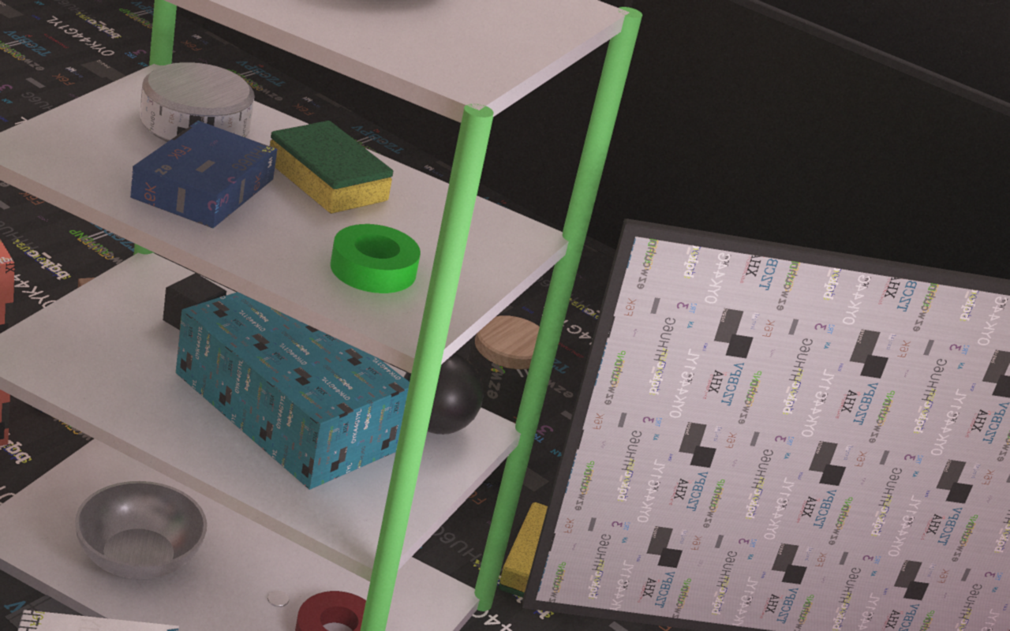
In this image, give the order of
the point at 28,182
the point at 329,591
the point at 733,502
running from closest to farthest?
the point at 28,182, the point at 733,502, the point at 329,591

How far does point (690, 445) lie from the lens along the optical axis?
1236 millimetres

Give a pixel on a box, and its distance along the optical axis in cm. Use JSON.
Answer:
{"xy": [203, 173], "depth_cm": 114.5}

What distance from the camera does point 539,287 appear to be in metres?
1.902

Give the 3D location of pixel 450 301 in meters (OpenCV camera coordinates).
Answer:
(-0.034, -0.009, 1.015)

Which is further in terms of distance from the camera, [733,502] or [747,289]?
[733,502]

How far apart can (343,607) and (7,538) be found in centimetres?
29.2

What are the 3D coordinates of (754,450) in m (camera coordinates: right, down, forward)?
(0.191, 0.104, 1.240)

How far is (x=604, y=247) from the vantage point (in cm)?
177.3

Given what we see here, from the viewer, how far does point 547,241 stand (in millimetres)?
1214

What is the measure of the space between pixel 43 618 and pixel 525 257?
1.483ft

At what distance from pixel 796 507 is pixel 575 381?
20.08 inches

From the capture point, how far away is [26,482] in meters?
1.447

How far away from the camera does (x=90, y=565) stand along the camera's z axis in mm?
1359

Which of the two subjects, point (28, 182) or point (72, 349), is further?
point (72, 349)

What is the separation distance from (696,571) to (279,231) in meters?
0.440

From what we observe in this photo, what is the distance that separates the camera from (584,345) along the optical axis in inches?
71.44

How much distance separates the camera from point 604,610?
1327 millimetres
